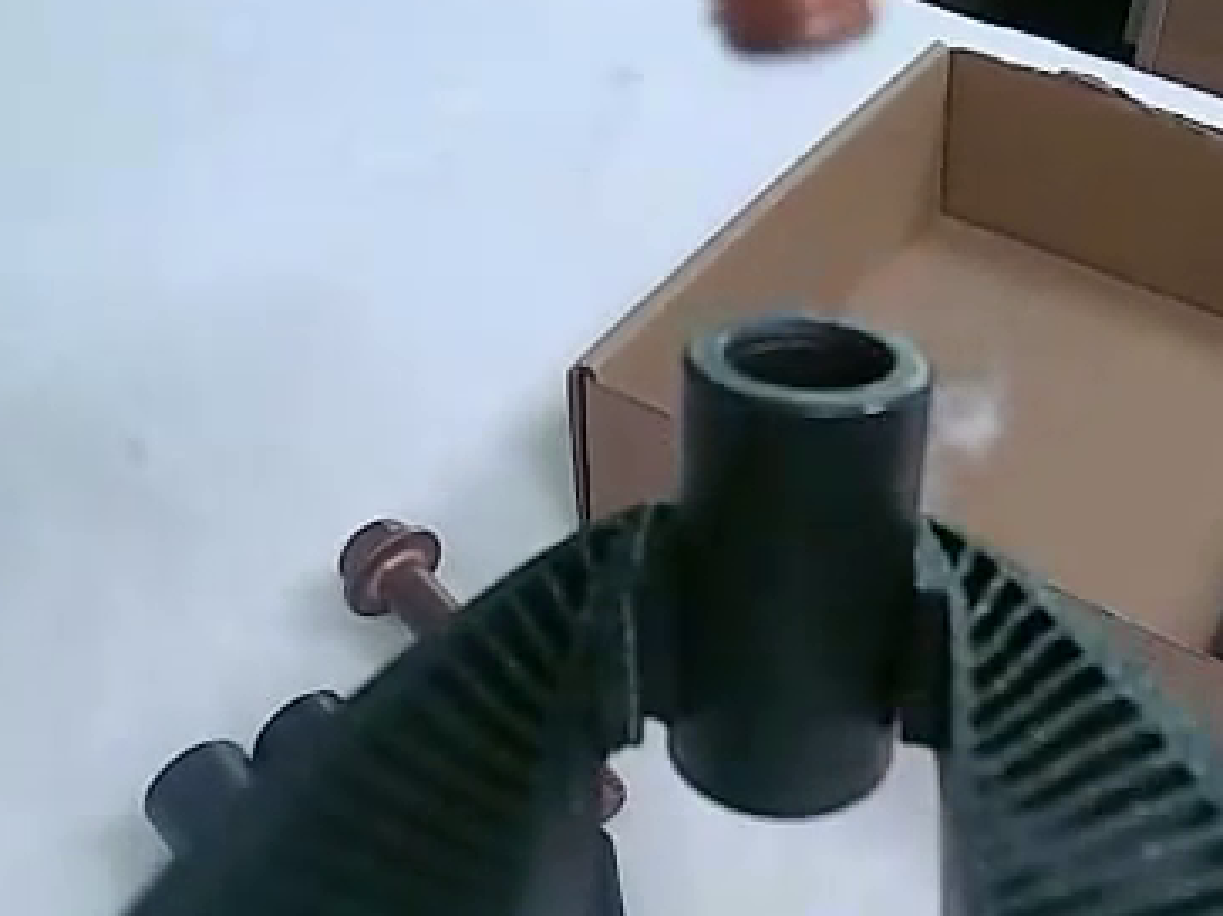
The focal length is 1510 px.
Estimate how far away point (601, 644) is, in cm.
11.4
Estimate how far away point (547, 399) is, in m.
0.350
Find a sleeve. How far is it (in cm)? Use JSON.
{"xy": [796, 547], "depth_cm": 11.9}
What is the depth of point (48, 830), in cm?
26.0
